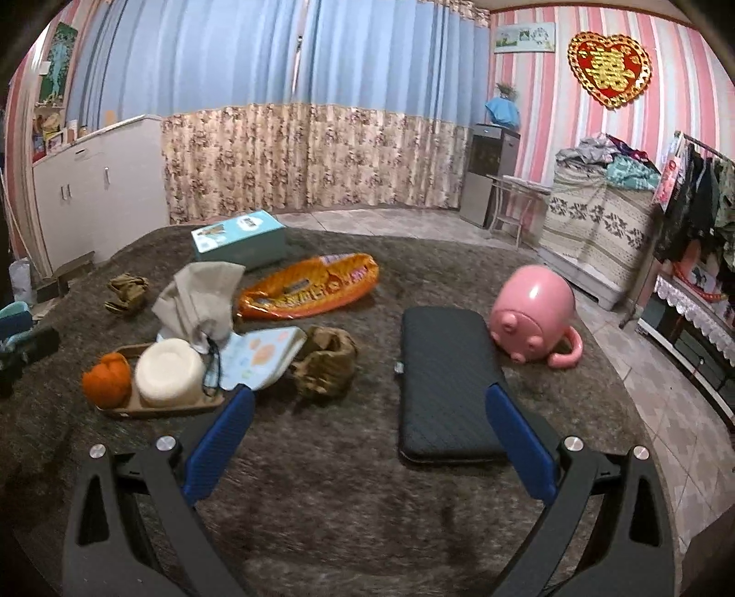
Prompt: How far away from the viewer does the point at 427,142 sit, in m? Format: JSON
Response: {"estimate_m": 2.353}

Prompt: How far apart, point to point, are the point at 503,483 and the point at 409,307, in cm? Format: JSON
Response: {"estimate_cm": 17.7}

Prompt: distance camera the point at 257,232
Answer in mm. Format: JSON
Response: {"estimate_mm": 309}

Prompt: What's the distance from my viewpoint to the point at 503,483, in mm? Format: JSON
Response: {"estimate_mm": 135}

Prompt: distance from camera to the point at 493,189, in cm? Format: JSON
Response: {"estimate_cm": 230.2}

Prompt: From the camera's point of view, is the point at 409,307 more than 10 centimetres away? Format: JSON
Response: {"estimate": true}

